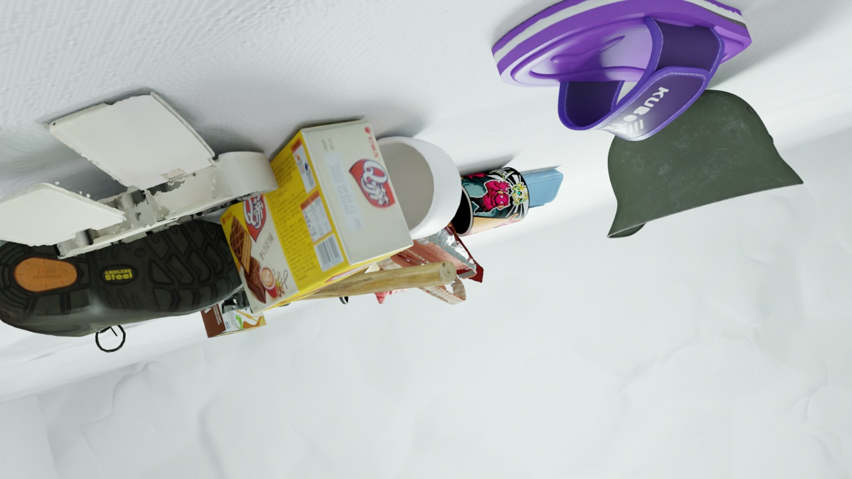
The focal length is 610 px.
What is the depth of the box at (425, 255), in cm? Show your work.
Edges: (373, 267), (483, 270)
Actual span ≈ 14.0 cm
Span in pixels = √((483 − 373)² + (270 − 267)²) = 110 px
Distance from the camera = focal length × actual span ÷ span in pixels = 610 × 14.0 ÷ 110 = 77.6 cm
